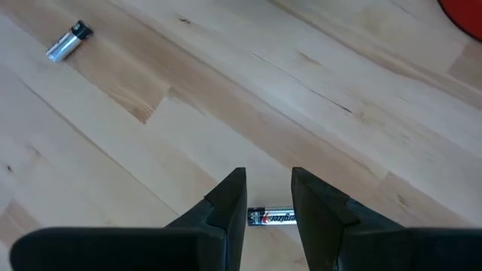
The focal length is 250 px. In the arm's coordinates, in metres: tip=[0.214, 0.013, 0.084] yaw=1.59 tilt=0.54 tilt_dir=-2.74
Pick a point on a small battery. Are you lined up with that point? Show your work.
Small battery: pixel (263, 217)
Where the gripper would land: (282, 176)
Gap right in the picture ≈ -0.014 m
Gap up in the picture ≈ -0.031 m
Picture right, in the arm's axes = (cos(yaw), sin(yaw)) = (cos(1.59), sin(1.59)) = (-0.019, 1.000)
Picture up, in the arm's axes = (-sin(yaw), cos(yaw)) = (-1.000, -0.019)
Move = gap right × picture right + gap up × picture up = -0.014 × (-0.019, 1.000) + (-0.031) × (-1.000, -0.019) = (0.031, -0.013) m
Target = tip + move = (0.214, 0.013) + (0.031, -0.013) = (0.245, 0.000) m
Length of the move = √(0.031² + (-0.013)²) = 0.034 m
Lined up (within 0.02 m)? 0.034 ≥ 0.02, so no
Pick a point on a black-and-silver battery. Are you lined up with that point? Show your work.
Black-and-silver battery: pixel (80, 31)
Where the gripper would land: (282, 176)
Gap right in the picture ≈ -0.193 m
Gap up in the picture ≈ 0.141 m
Picture right, in the arm's axes = (cos(yaw), sin(yaw)) = (cos(1.59), sin(1.59)) = (-0.019, 1.000)
Picture up, in the arm's axes = (-sin(yaw), cos(yaw)) = (-1.000, -0.019)
Move = gap right × picture right + gap up × picture up = -0.193 × (-0.019, 1.000) + 0.141 × (-1.000, -0.019) = (-0.137, -0.196) m
Target = tip + move = (0.214, 0.013) + (-0.137, -0.196) = (0.077, -0.183) m
Length of the move = √((-0.137)² + (-0.196)²) = 0.239 m
Lined up (within 0.02 m)? 0.239 ≥ 0.02, so no
